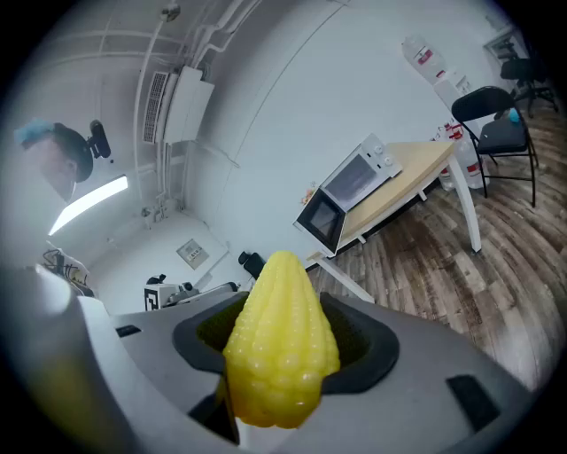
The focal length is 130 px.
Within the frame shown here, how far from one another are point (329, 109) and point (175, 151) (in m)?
2.397

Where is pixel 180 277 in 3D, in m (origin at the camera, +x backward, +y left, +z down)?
(-1.991, 1.888, 0.933)

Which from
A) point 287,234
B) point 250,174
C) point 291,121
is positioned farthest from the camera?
point 287,234

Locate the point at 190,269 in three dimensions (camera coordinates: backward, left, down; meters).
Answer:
(-2.203, 1.806, 0.815)

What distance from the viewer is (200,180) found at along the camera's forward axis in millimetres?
2291

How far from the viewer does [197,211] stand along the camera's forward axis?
2.809 m

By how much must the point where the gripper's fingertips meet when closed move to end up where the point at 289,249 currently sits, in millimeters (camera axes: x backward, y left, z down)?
(-2173, -95, 342)

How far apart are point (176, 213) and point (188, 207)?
31.3cm

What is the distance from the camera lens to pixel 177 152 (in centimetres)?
179.1

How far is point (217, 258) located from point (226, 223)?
80.6 centimetres

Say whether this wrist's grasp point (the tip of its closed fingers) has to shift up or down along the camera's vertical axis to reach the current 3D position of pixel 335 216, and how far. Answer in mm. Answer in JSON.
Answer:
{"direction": "up", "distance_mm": 111}

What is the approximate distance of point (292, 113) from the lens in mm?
1255

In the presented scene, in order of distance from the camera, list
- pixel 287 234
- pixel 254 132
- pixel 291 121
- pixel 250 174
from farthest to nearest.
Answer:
pixel 287 234 > pixel 250 174 > pixel 254 132 > pixel 291 121

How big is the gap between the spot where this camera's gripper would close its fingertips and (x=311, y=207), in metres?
0.595

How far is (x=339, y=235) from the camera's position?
66.7cm

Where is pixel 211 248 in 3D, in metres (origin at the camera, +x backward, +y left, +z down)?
(-2.704, 1.594, 0.482)

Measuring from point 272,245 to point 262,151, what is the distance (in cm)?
153.0

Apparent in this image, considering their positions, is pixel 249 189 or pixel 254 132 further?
pixel 249 189

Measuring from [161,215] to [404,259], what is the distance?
3.916 metres

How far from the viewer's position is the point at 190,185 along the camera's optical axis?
2.473 metres

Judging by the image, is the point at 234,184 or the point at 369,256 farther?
the point at 234,184

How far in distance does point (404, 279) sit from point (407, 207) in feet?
3.028

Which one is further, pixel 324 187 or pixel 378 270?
pixel 378 270

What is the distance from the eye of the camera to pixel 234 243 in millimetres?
2799

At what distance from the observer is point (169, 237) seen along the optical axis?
225.1cm

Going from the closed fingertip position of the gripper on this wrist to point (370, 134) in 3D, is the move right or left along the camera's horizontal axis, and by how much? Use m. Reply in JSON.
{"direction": "right", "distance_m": 0.427}

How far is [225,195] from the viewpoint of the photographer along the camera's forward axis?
7.340 feet
